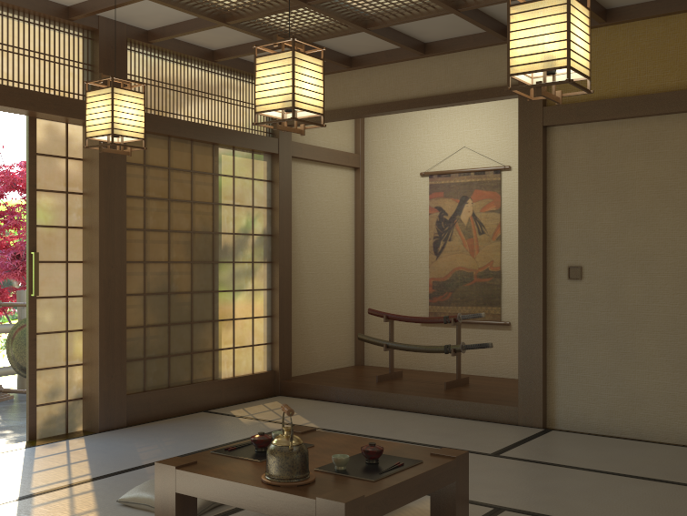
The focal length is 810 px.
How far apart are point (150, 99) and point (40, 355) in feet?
6.99

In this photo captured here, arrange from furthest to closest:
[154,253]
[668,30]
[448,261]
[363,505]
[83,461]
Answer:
1. [448,261]
2. [154,253]
3. [668,30]
4. [83,461]
5. [363,505]

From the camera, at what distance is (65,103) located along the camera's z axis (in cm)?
551

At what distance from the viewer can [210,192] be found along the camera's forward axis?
22.3 ft

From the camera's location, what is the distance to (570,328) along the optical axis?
5.95 meters

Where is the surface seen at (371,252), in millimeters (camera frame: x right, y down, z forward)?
(291, -57, 8542)

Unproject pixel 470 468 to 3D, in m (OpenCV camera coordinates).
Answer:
(0.75, 1.24, 4.79)

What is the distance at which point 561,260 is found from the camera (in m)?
5.99

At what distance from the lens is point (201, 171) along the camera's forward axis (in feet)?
22.0

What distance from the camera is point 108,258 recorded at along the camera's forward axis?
5797 mm

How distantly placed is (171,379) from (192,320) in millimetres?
515

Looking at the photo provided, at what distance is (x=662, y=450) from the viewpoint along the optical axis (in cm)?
531

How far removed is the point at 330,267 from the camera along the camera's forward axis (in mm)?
8201

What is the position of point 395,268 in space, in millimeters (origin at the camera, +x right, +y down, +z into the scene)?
(538, 113, 8365)

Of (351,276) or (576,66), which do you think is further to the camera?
(351,276)

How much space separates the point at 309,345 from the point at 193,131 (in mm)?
2505

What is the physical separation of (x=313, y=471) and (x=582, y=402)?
315 centimetres

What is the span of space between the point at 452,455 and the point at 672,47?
348cm

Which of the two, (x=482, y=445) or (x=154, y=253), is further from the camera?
(x=154, y=253)

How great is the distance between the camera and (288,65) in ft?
11.1

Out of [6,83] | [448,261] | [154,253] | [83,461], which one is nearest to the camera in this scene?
[83,461]

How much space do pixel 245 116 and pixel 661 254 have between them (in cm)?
365

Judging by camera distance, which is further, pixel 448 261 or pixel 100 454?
pixel 448 261
